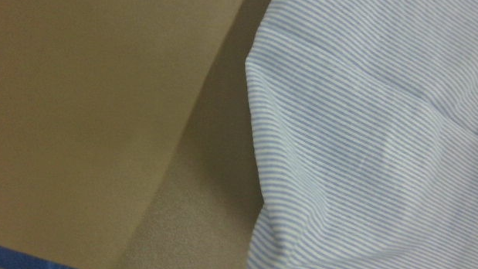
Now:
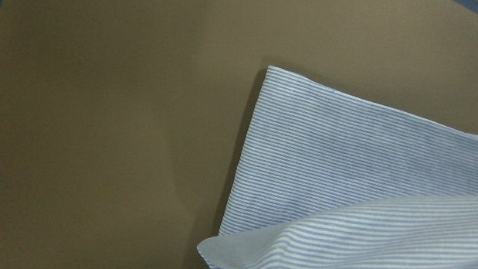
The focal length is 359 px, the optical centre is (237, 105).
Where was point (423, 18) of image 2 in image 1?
out of view
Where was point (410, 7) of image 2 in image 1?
out of view
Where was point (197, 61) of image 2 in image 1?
out of view
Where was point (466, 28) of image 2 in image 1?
out of view
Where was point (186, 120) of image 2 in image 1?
out of view
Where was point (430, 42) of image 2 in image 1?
out of view
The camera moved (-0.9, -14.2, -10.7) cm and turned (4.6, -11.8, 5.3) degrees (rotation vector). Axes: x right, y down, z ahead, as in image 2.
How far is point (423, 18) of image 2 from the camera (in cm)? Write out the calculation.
In image 1: out of view, so can't triangulate
Depth ≈ 28.9 cm
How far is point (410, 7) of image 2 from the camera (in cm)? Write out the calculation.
In image 1: out of view, so can't triangulate
Depth ≈ 28.8 cm
